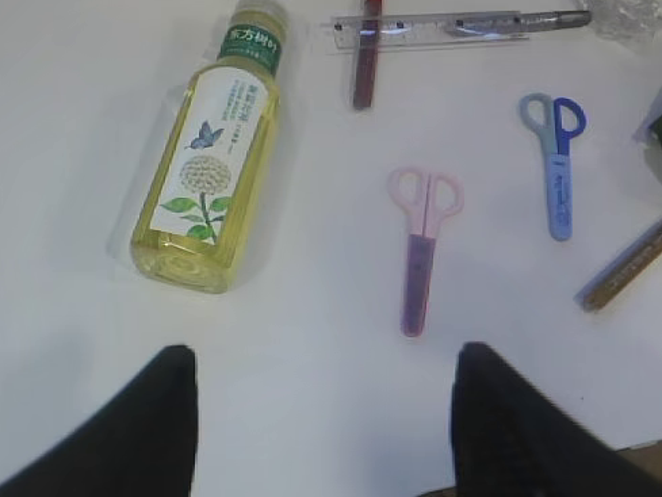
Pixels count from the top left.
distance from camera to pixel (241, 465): 38.6 centimetres
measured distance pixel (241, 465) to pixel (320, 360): 7.6 centimetres
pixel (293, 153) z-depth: 46.4 centimetres
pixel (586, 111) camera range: 53.0 centimetres
